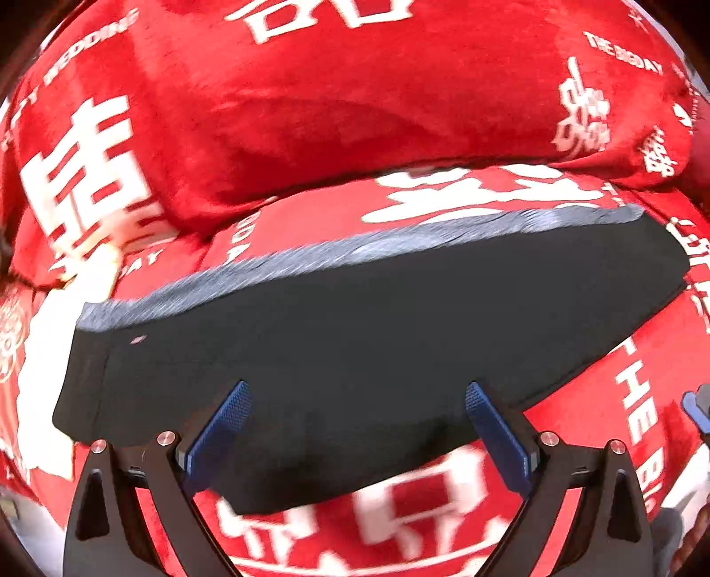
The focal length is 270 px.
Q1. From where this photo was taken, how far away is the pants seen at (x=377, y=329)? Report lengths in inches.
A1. 7.4

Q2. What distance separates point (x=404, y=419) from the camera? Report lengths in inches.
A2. 6.0

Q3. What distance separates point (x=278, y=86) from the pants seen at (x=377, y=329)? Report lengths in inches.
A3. 11.6

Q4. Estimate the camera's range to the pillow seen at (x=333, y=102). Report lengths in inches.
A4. 10.1

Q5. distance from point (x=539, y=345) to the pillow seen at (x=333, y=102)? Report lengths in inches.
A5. 12.7

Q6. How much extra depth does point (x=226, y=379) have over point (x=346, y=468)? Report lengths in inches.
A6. 1.6

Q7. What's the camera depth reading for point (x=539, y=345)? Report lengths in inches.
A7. 6.5

